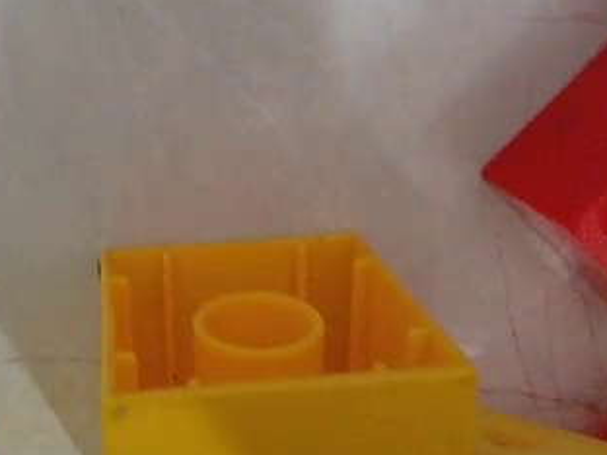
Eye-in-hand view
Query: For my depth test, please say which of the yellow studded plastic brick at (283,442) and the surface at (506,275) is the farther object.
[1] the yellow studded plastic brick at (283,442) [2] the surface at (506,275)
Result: [2] the surface at (506,275)
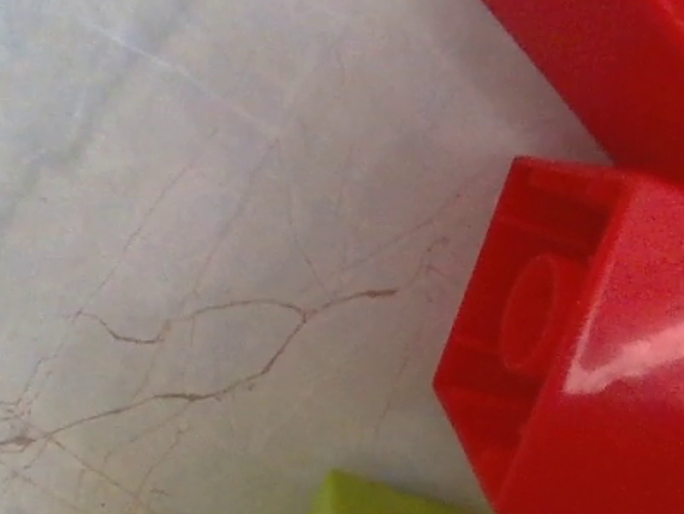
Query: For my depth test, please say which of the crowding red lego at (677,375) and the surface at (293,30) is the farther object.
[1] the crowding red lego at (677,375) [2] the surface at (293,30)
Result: [2] the surface at (293,30)
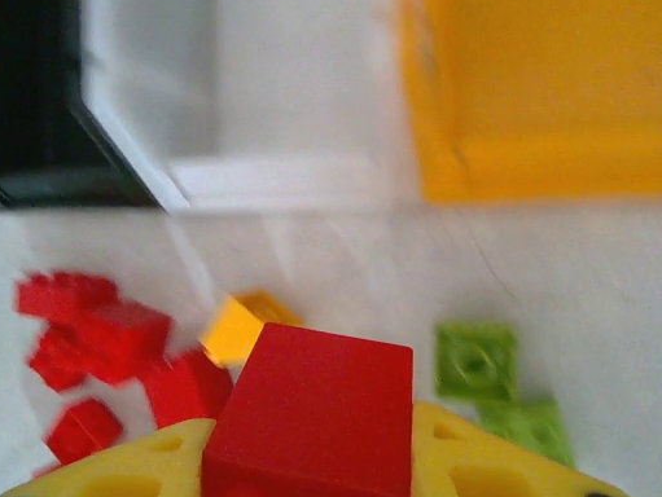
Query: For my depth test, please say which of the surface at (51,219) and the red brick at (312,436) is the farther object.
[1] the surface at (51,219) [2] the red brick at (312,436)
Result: [1] the surface at (51,219)
